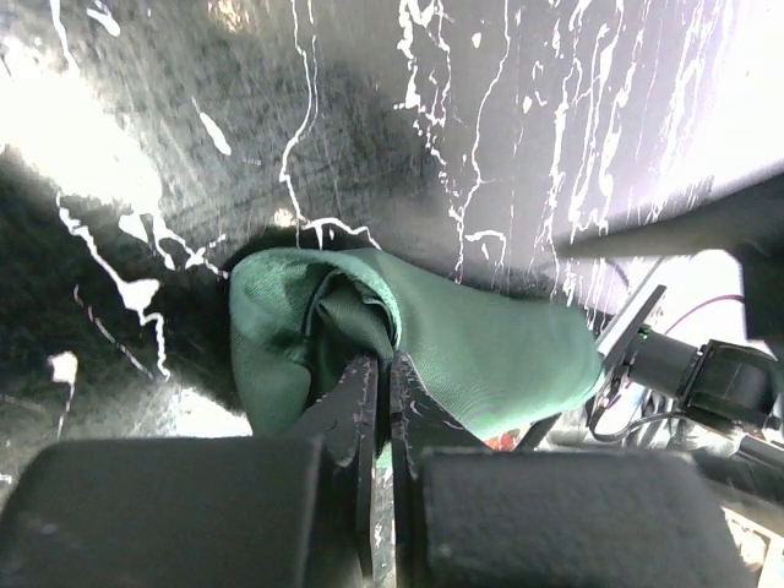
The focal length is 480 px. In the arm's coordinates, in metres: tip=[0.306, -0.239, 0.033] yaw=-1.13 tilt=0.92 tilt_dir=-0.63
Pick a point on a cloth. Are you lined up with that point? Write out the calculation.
Cloth: at (505, 361)
Where the gripper would land if lowered straight down: (338, 334)
Gap right in the image ≈ 0.064 m
Gap up in the image ≈ -0.029 m
Image right, in the arm's axes = (cos(yaw), sin(yaw)) = (cos(-1.13), sin(-1.13)) = (0.427, -0.904)
Image up, in the arm's axes = (-sin(yaw), cos(yaw)) = (0.904, 0.427)
Move = gap right × image right + gap up × image up = 0.064 × (0.427, -0.904) + (-0.029) × (0.904, 0.427) = (0.001, -0.070) m
Goal = tip + move = (0.306, -0.239) + (0.001, -0.070) = (0.307, -0.309) m
Distance to move = √(0.001² + (-0.070)²) = 0.070 m
Lined up (within 0.02 m)? 0.070 ≥ 0.02, so no
